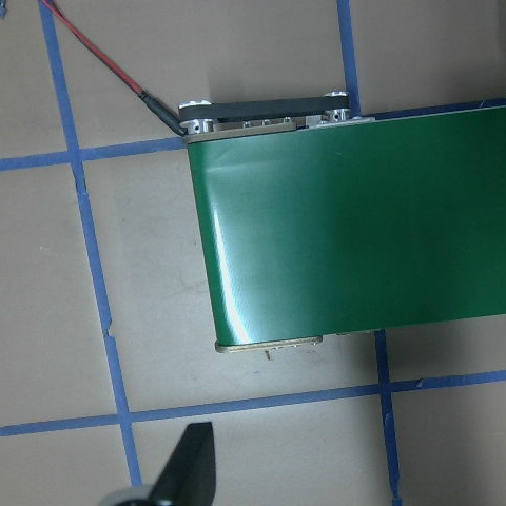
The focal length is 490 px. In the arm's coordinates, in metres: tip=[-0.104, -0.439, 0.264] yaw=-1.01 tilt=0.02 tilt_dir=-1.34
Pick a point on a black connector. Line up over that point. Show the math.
Black connector: at (169, 118)
Where the gripper would land: (336, 301)
Gap right in the picture: about -0.133 m
Gap up in the picture: about 0.142 m
Picture right, in the arm's axes = (cos(yaw), sin(yaw)) = (cos(-1.01), sin(-1.01)) = (0.532, -0.847)
Picture up, in the arm's axes = (-sin(yaw), cos(yaw)) = (0.847, 0.532)
Move = gap right * picture right + gap up * picture up = -0.133 * (0.532, -0.847) + 0.142 * (0.847, 0.532) = (0.050, 0.188) m
Target = tip + move = (-0.104, -0.439) + (0.050, 0.188) = (-0.054, -0.251) m
Distance to move = sqrt(0.050^2 + 0.188^2) = 0.195 m
Already lined up (within 0.02 m)? 0.195 >= 0.02, so no
